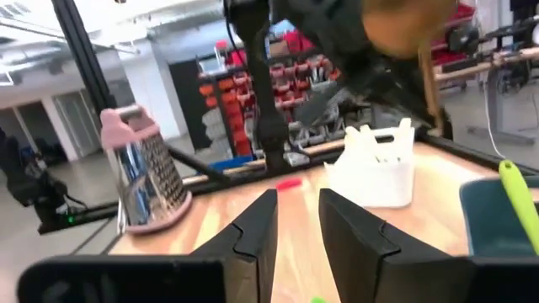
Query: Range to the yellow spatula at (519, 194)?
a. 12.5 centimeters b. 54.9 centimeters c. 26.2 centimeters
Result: c. 26.2 centimeters
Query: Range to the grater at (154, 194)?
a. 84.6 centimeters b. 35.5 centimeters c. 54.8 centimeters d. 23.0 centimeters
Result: c. 54.8 centimeters
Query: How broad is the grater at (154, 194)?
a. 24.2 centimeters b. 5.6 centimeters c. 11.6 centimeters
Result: c. 11.6 centimeters
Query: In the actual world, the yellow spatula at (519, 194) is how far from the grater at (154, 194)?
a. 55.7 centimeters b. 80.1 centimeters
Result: a. 55.7 centimeters
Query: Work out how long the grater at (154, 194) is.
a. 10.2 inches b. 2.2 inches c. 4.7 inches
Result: a. 10.2 inches
